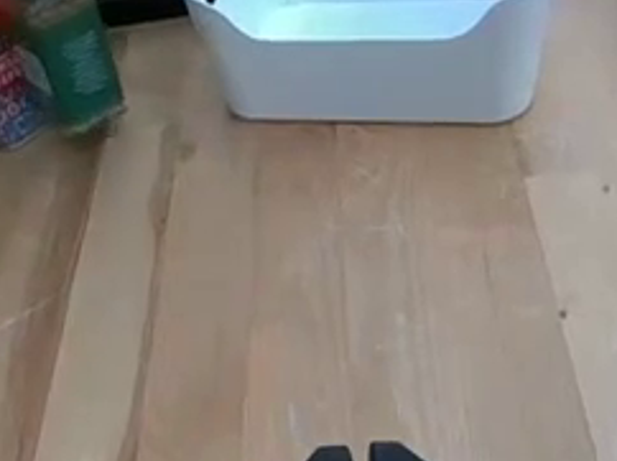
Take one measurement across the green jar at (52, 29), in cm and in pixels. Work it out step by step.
True span ≈ 4.4 cm
Opposite edges: (22, 40), (97, 14)
Apparent span = √((97 − 22)² + (40 − 14)²) = 79 px
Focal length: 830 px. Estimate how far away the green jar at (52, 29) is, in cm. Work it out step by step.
Distance from the camera = focal length × true span ÷ apparent span = 830 × 4.4 ÷ 79 = 46.2 cm
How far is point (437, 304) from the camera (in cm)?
38.0
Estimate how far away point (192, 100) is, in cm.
51.8
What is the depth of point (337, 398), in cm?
35.7
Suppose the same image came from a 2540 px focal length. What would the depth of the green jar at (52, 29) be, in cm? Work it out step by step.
Distance from the camera = focal length × true span ÷ apparent span = 2540 × 4.4 ÷ 79 = 141.5 cm
